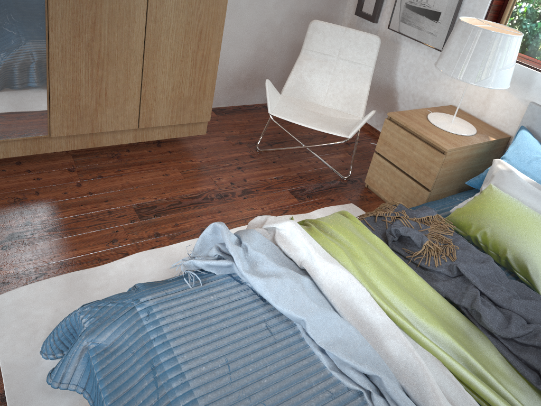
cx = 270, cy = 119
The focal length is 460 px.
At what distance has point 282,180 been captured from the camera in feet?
9.03

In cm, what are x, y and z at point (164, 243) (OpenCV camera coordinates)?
(-48, 56, 209)

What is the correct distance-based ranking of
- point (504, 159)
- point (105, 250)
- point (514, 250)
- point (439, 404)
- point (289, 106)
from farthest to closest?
point (289, 106) > point (504, 159) > point (105, 250) > point (514, 250) > point (439, 404)

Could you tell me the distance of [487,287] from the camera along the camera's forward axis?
5.19 feet

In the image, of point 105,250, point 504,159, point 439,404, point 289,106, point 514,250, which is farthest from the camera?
point 289,106

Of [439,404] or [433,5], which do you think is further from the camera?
[433,5]

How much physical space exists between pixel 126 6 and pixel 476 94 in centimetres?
211

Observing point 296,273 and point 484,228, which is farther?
point 484,228

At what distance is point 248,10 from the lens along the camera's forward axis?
3257 mm

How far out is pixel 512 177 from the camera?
7.26 feet

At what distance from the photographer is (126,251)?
2005 mm

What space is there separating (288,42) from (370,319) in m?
2.46

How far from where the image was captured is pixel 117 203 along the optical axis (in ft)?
7.47

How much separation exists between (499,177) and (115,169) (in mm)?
1988

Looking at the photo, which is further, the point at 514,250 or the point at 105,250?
the point at 105,250

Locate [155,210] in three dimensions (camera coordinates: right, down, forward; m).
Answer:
(-0.57, 0.45, 2.29)

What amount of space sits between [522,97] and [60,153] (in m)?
2.63

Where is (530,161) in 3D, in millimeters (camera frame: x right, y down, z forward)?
(1312, 213, 2329)

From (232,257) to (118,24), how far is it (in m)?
1.25

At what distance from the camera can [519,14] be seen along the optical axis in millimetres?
2741

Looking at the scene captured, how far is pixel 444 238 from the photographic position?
1912 millimetres

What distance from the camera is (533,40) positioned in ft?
8.82

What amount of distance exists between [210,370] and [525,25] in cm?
254
